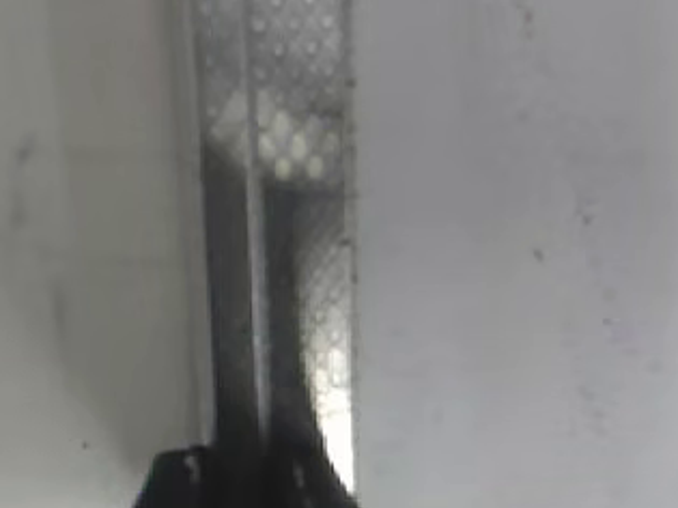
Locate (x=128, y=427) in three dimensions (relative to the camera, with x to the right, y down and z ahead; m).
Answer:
(-0.025, 0.021, 0.123)

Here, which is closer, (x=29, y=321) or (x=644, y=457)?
(x=29, y=321)

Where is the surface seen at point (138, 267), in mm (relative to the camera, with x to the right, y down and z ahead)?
(-22, 2, 117)

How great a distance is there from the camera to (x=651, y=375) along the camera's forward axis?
0.134 metres

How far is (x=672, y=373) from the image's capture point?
135 mm

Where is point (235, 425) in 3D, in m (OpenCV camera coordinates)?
(-0.012, 0.020, 0.123)

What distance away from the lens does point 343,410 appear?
12.4 cm

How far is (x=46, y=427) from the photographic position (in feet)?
0.394

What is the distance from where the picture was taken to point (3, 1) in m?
0.105

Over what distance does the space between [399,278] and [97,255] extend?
0.112ft

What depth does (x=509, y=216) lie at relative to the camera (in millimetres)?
123

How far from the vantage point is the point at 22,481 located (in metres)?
0.121

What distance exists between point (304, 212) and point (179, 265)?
0.015 metres

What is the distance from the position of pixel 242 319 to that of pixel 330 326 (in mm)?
10

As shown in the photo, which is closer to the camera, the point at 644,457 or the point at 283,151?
the point at 283,151

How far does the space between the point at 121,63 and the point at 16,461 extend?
1.89 inches

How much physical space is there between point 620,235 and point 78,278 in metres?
0.062

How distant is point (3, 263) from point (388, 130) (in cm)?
4.5

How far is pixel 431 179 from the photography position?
0.120 meters

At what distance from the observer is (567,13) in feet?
0.386
